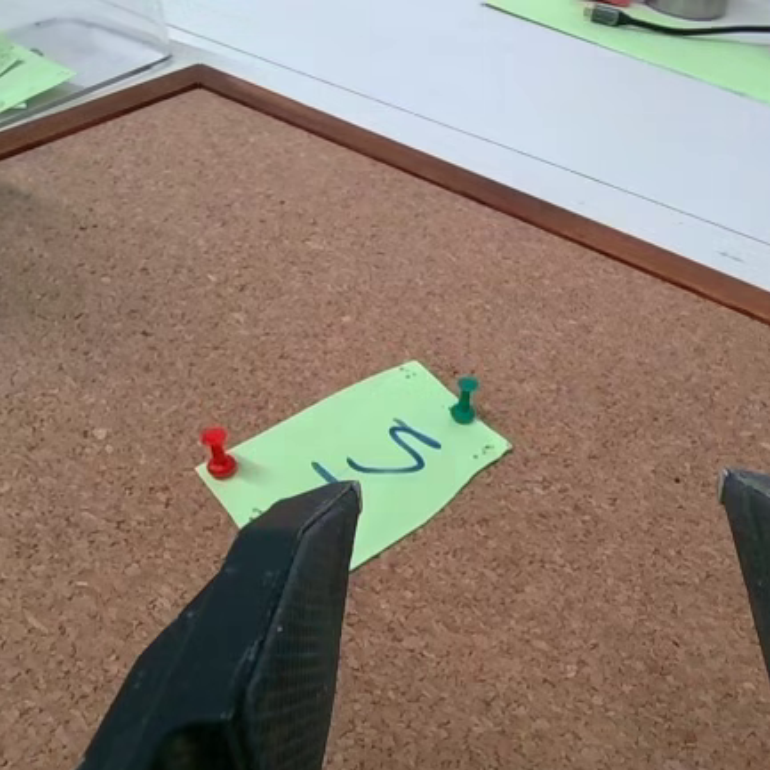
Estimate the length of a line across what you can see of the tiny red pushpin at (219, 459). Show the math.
Physical size ≈ 1.5 cm
Edge pixels: (209, 427), (226, 478)
Apparent size = √((226 - 209)² + (478 - 427)²) = 54 px
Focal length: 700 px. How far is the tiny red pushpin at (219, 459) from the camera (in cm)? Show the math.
Depth = focal length × physical size / apparent size = 700 × 1.5 / 54 = 19.4 cm
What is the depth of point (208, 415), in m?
0.205
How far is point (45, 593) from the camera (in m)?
0.163
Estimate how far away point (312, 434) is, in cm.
20.4
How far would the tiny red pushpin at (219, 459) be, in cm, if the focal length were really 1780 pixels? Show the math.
Depth = focal length × physical size / apparent size = 1780 × 1.5 / 54 = 49.4 cm
